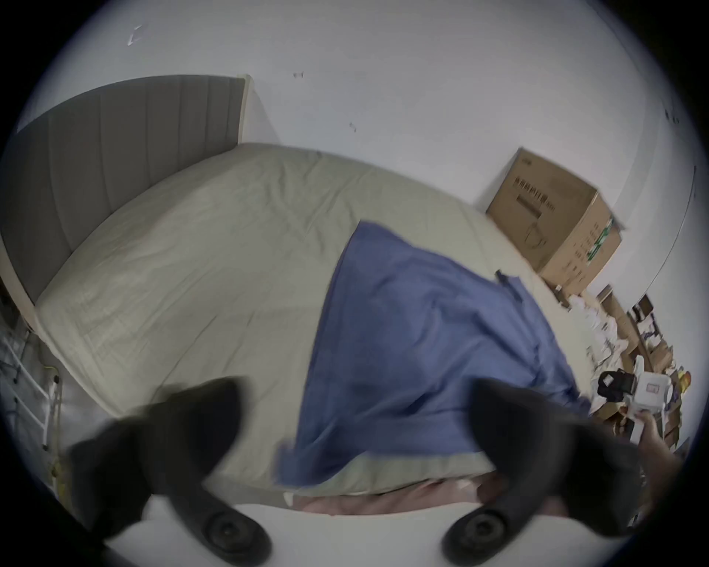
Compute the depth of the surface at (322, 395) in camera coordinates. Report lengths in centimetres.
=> The surface at (322, 395) sits about 18.8 cm away.
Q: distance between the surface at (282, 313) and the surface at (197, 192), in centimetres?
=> 43.1 cm or so.
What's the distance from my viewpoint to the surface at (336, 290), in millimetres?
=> 297 mm, roughly.
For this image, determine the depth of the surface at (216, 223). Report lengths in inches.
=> Its depth is about 13.2 in.
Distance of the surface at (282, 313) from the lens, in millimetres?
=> It's about 253 mm away.
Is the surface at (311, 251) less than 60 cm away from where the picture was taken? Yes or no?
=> Yes
